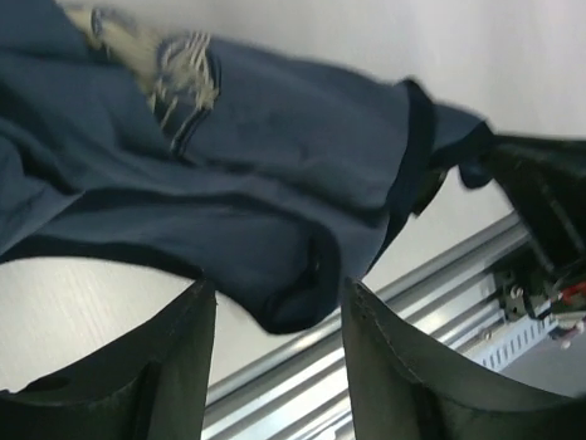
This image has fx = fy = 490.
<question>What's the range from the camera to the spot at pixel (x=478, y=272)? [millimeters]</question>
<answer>Maybe 492mm.</answer>
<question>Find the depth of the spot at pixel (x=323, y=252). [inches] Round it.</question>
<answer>About 13in.</answer>
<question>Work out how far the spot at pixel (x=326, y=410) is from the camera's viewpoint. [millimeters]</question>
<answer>Looks like 423mm.</answer>
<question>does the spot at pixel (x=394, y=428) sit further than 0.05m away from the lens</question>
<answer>Yes.</answer>
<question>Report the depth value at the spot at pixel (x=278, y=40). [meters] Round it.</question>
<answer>Close to 0.35m.</answer>
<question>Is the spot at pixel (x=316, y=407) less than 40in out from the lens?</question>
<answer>Yes.</answer>
